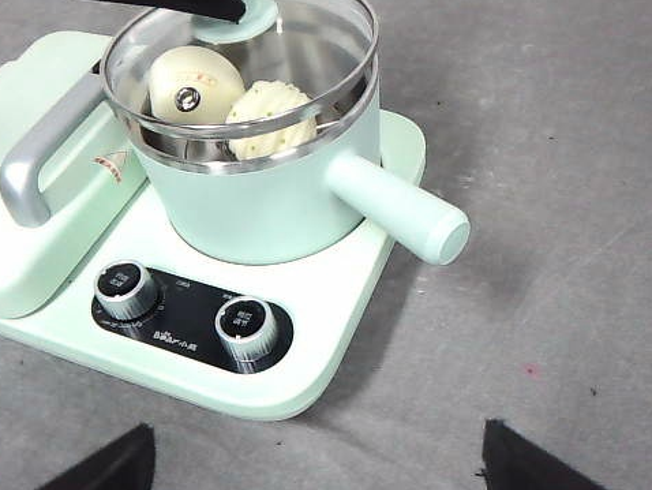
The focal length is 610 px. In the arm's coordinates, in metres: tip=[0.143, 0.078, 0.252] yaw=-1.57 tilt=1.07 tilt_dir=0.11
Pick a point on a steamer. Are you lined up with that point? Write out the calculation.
Steamer: at (268, 202)
Going straight down, the gripper lands: below the picture
Offset right in the picture: about -0.051 m
Offset up in the picture: about 0.203 m
Picture right, in the arm's axes = (cos(yaw), sin(yaw)) = (cos(-1.57), sin(-1.57)) = (0.001, -1.000)
Picture up, in the arm's axes = (-sin(yaw), cos(yaw)) = (1.000, 0.001)
Move = offset right * picture right + offset up * picture up = -0.051 * (0.001, -1.000) + 0.203 * (1.000, 0.001) = (0.203, 0.051) m
New position = tip + move = (0.143, 0.078) + (0.203, 0.051) = (0.346, 0.129) m
Distance to move = sqrt(0.203^2 + 0.051^2) = 0.209 m
Lined up (within 0.02 m)? 0.209 >= 0.02, so no
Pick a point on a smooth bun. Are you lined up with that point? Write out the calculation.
Smooth bun: at (191, 82)
Going straight down, the gripper lands: below the picture
Offset right in the picture: about -0.094 m
Offset up in the picture: about 0.279 m
Picture right, in the arm's axes = (cos(yaw), sin(yaw)) = (cos(-1.57), sin(-1.57)) = (0.001, -1.000)
Picture up, in the arm's axes = (-sin(yaw), cos(yaw)) = (1.000, 0.001)
Move = offset right * picture right + offset up * picture up = -0.094 * (0.001, -1.000) + 0.279 * (1.000, 0.001) = (0.279, 0.094) m
New position = tip + move = (0.143, 0.078) + (0.279, 0.094) = (0.422, 0.172) m
Distance to move = sqrt(0.279^2 + 0.094^2) = 0.294 m
Lined up (within 0.02 m)? 0.294 >= 0.02, so no
